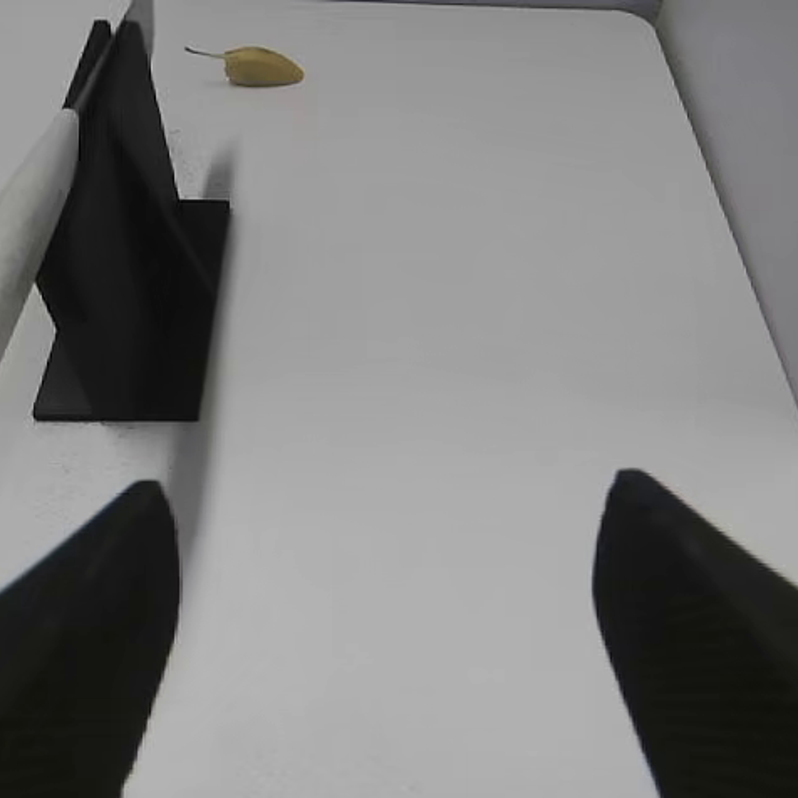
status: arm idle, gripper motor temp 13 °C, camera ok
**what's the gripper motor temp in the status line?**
13 °C

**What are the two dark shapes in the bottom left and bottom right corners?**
the gripper's fingers

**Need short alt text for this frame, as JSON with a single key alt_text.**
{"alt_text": "Gripper view of a white surface with a black stand at left and a small yellow item with a thin stem near the top."}

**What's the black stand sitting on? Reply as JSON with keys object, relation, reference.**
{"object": "black stand", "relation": "on", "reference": "white surface"}

**The knife stand near <129, 269>: still ahead of the fingertips after they advance 220 mm in the direction they face?**
yes

